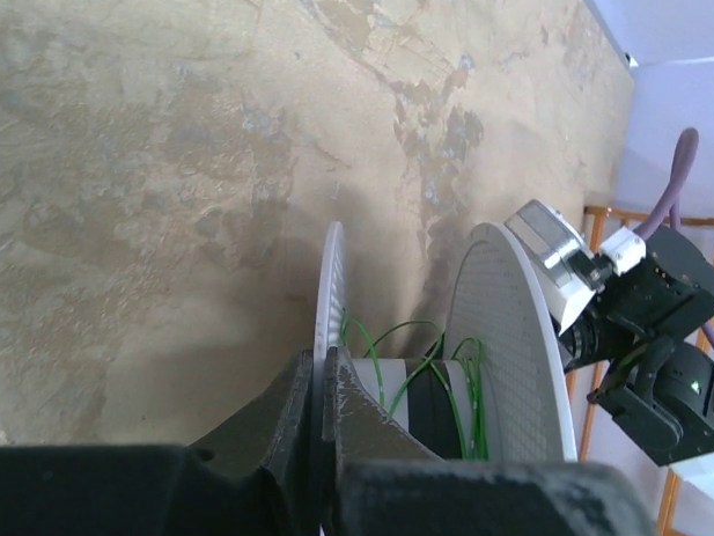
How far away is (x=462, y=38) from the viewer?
36.0 centimetres

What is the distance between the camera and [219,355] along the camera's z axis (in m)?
0.23

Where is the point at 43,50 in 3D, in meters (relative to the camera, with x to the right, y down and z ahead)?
(-0.102, -0.071, 0.159)

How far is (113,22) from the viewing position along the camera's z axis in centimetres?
17.4

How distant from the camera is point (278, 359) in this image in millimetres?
266

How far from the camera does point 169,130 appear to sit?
0.647ft

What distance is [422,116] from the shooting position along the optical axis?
1.105 feet

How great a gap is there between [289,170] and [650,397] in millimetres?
285

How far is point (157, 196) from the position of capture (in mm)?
198

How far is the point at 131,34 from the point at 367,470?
0.641 feet

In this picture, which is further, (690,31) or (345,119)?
(690,31)

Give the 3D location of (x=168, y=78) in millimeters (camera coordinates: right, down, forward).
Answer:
(-74, -74, 193)

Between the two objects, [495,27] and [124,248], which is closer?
[124,248]

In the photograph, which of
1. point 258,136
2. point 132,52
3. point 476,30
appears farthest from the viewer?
point 476,30

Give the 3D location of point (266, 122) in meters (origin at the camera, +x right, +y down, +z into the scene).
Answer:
(-0.043, -0.069, 0.235)

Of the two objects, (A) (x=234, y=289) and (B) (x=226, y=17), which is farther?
(A) (x=234, y=289)

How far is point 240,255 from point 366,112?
4.61 inches

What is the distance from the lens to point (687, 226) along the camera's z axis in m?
0.72

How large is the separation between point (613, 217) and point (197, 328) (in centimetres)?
63.2

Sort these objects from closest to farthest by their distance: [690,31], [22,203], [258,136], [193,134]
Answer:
[22,203]
[193,134]
[258,136]
[690,31]

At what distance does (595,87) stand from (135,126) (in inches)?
24.03

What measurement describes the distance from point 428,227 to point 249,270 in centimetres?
16.6

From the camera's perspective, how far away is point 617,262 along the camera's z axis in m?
0.28
